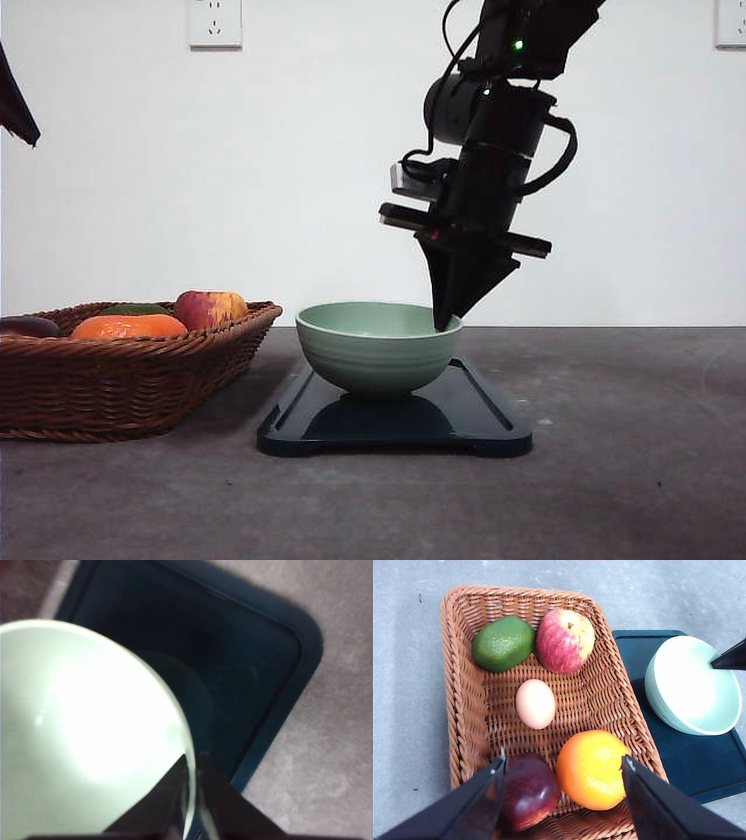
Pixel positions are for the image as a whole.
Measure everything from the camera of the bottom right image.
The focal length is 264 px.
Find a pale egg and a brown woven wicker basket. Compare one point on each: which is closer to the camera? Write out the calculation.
Pale egg: pixel (535, 704), depth ≈ 28.2 cm
Brown woven wicker basket: pixel (467, 706), depth ≈ 25.6 cm
Compare the depths: 25.6 < 28.2
Closer to the camera: brown woven wicker basket
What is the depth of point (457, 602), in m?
0.302
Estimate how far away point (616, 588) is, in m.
0.492
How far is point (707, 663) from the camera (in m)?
0.395
